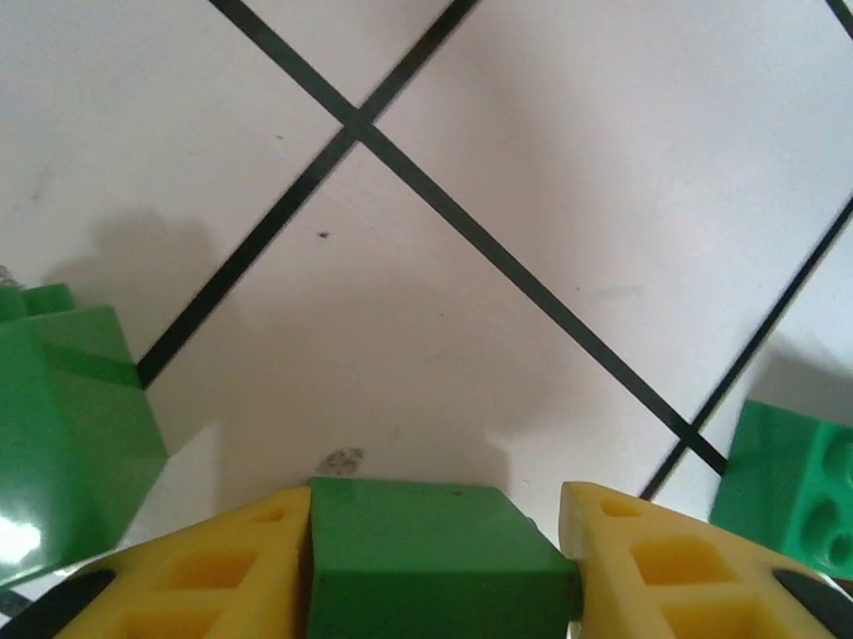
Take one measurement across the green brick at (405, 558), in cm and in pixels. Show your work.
Real size ≈ 3.7 cm
Opposite edges: (315, 558), (567, 558)
Size in pixels = 567 - 315 = 252 px
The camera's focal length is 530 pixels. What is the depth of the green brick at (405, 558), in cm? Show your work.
Depth = focal length * real size / size in pixels = 530 * 3.7 / 252 = 7.8 cm
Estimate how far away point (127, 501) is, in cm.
6.9
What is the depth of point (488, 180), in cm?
10.3
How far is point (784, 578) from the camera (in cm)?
6.2
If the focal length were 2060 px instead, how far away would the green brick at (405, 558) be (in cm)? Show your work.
Depth = focal length * real size / size in pixels = 2060 * 3.7 / 252 = 30.2 cm
